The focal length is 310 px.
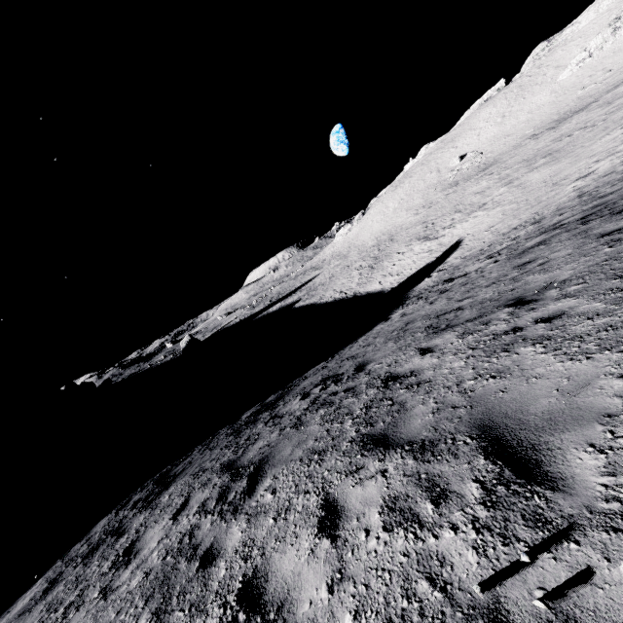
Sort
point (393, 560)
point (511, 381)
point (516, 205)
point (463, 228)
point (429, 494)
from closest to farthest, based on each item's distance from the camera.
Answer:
point (393, 560)
point (429, 494)
point (511, 381)
point (516, 205)
point (463, 228)

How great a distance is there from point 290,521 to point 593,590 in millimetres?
2903

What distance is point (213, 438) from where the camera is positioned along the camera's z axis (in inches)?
431

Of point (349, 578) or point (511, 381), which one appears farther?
point (511, 381)

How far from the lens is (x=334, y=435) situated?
204 inches

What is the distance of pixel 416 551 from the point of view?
245 centimetres

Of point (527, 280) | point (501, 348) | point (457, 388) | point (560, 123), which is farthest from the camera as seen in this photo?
point (560, 123)

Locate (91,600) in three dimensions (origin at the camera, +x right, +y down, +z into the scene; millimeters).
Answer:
(-3372, 4434, 4785)

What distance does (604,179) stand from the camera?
14.8m

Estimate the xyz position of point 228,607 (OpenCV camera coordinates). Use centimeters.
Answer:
(-83, 297, 312)

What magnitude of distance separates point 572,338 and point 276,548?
4254 millimetres

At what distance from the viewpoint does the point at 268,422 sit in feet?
28.5

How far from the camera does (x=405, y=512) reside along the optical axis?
284cm

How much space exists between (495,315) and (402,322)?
706 centimetres

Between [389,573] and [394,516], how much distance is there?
0.50m

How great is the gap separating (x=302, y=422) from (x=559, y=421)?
495 centimetres

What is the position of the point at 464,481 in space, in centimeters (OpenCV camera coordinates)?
(135, 150, 274)

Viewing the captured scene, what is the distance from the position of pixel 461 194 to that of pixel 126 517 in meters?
50.0

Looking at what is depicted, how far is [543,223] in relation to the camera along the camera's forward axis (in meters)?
14.9

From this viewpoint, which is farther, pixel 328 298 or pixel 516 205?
pixel 328 298

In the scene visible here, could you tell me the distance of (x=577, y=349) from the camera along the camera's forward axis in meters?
3.52

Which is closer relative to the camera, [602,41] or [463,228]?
[463,228]

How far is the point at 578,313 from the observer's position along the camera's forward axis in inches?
166
